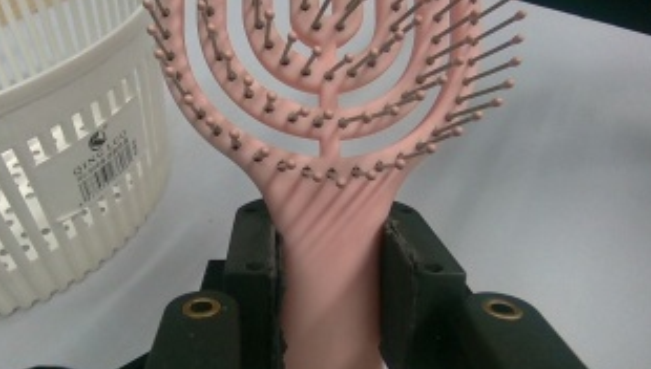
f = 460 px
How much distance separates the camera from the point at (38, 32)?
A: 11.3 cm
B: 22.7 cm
B: 22.7 cm
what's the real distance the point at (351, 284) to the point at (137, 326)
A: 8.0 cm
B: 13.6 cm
B: 13.6 cm
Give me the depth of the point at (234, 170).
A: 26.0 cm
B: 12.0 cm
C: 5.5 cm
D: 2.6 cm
A: 26.0 cm
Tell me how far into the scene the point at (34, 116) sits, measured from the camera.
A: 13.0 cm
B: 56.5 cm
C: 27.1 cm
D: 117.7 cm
A: 13.0 cm
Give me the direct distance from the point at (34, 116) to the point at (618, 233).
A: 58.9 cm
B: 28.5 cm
B: 28.5 cm
